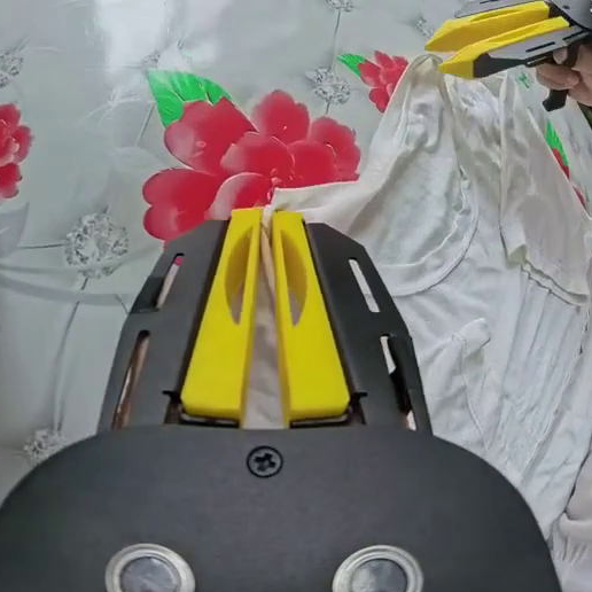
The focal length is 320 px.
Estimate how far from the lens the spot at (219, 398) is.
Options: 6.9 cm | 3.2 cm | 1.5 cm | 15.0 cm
6.9 cm
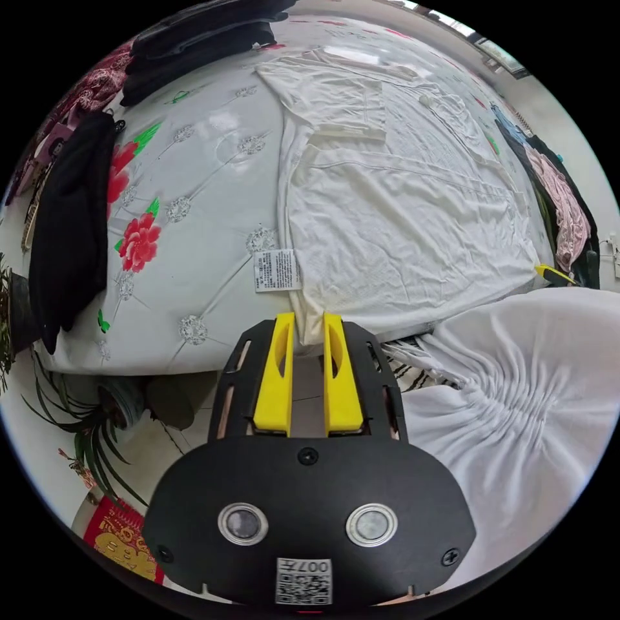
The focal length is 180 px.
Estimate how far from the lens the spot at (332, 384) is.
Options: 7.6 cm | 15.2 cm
7.6 cm
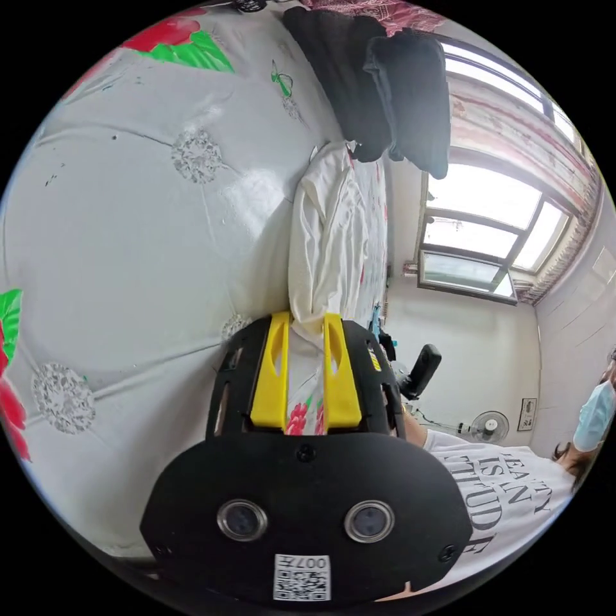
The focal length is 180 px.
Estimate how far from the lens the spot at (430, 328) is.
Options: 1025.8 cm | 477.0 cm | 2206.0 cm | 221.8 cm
221.8 cm
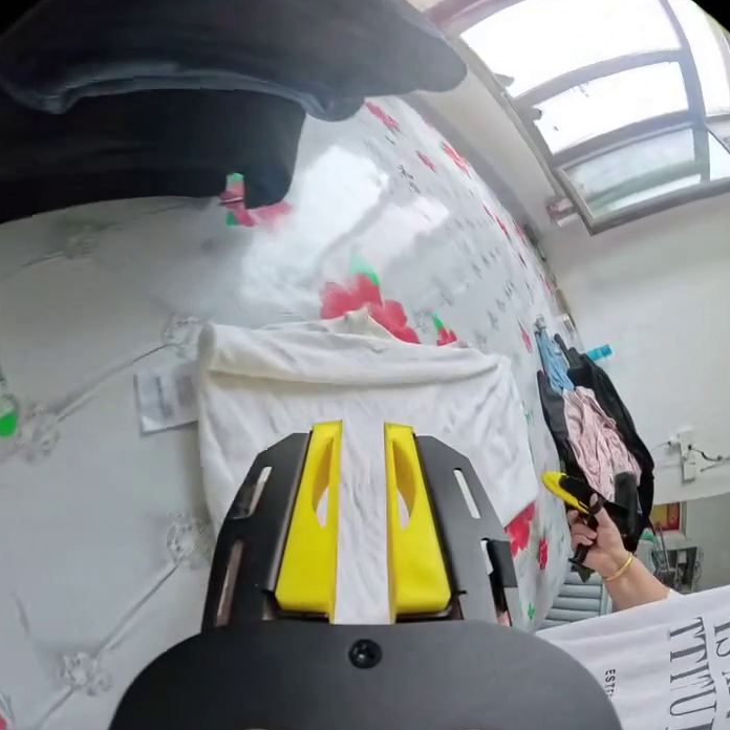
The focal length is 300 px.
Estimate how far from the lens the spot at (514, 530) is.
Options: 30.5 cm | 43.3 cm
43.3 cm
